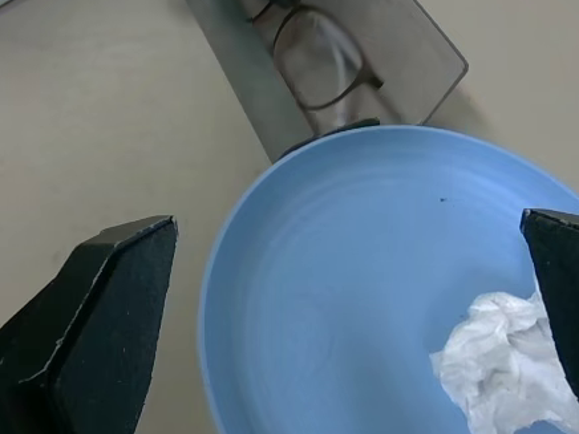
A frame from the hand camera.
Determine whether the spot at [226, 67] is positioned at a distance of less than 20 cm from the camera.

No.

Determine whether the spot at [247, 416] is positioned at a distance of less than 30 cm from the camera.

Yes.

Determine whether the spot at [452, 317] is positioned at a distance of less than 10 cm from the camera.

No.

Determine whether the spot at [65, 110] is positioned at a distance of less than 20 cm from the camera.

No.

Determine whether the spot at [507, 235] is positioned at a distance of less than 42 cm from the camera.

Yes.

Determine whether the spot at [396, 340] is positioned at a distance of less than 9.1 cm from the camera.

No.

